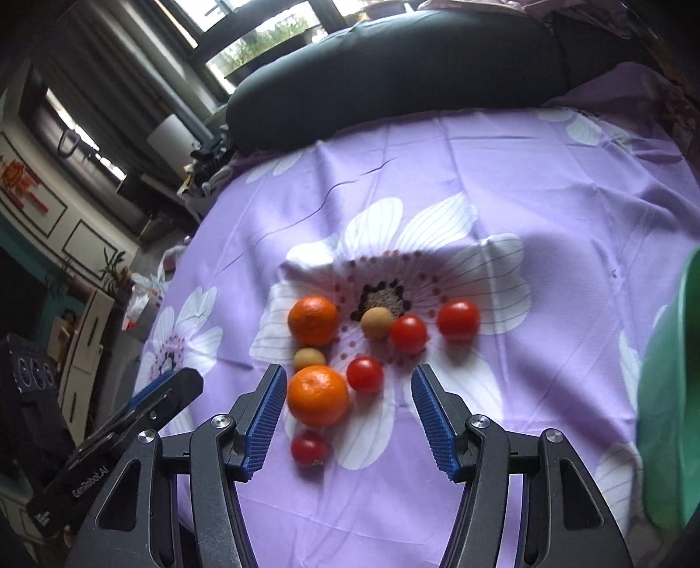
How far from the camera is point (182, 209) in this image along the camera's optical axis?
3.672 feet

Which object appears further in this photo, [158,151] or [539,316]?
[158,151]

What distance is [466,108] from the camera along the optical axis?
1.125 ft

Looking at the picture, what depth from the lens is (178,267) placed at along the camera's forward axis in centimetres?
43.0

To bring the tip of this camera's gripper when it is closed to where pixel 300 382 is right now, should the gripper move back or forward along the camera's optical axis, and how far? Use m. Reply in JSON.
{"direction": "forward", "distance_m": 0.047}

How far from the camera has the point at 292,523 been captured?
14.1 centimetres

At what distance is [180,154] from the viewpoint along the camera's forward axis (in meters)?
0.824

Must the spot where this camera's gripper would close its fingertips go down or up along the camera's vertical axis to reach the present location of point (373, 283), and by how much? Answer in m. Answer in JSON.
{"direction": "up", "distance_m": 0.050}

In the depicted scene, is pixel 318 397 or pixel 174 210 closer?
pixel 318 397

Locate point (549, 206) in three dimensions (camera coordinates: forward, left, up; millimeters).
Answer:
(194, -192, 90)

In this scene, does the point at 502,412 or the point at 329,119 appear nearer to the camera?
the point at 502,412

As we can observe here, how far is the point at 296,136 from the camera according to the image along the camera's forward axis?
484 millimetres

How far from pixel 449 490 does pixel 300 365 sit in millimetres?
143

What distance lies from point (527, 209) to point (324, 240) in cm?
20.3

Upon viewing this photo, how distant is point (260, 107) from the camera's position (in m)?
0.457

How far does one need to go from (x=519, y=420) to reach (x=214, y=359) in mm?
283

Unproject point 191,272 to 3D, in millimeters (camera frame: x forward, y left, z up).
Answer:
(394, 263, 46)

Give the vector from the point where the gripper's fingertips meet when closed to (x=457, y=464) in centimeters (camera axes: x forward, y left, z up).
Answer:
(-6.5, -3.1, -1.2)

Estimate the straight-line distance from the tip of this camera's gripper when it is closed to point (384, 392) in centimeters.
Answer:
7.1

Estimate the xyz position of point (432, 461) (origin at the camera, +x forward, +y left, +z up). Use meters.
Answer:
(0.145, -0.054, -0.104)

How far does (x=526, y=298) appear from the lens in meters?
0.161

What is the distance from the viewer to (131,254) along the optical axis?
1707 millimetres

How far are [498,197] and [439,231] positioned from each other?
3.18 inches

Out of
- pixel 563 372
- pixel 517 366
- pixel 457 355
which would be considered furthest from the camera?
pixel 457 355

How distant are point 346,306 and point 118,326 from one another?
78.75 inches

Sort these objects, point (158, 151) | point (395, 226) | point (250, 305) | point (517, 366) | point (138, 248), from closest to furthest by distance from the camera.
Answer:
point (517, 366) < point (395, 226) < point (250, 305) < point (158, 151) < point (138, 248)

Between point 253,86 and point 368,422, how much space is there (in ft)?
2.192
